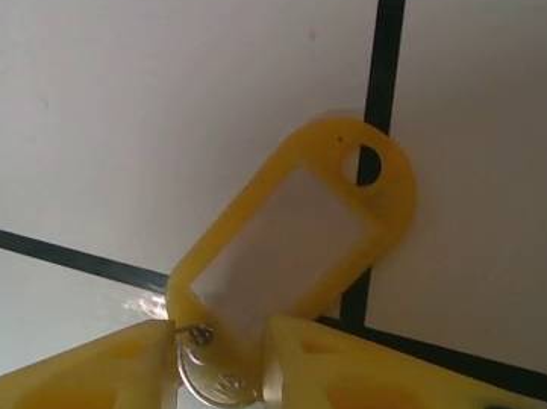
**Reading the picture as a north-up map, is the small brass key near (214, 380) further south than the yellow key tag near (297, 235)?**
yes

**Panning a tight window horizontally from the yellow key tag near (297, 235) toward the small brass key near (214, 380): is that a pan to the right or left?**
left

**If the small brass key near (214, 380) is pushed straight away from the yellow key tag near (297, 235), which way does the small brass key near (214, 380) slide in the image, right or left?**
left

